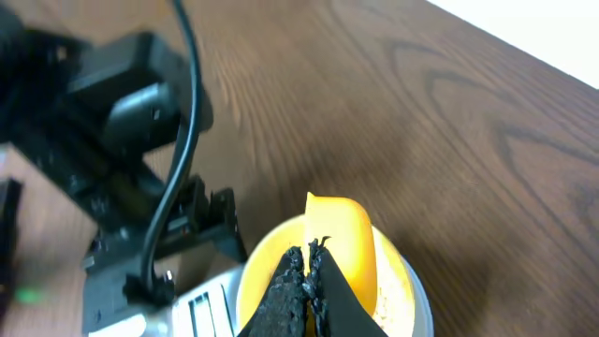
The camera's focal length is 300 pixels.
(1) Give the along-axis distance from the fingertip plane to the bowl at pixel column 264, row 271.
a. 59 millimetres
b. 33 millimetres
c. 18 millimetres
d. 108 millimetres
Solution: d
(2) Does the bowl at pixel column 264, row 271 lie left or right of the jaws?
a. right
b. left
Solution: b
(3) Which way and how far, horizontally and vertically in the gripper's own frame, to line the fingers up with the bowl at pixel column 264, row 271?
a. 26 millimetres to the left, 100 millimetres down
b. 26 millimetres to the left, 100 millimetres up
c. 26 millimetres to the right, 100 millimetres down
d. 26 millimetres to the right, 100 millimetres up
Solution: a
